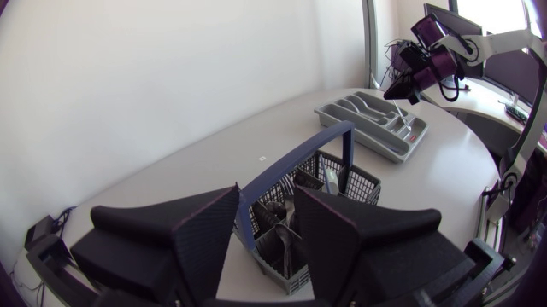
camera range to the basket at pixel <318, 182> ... 31.5 cm
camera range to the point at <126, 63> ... 46.7 cm
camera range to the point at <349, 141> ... 28.7 cm
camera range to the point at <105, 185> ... 53.2 cm
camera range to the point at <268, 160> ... 55.6 cm
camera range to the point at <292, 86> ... 91.6 cm
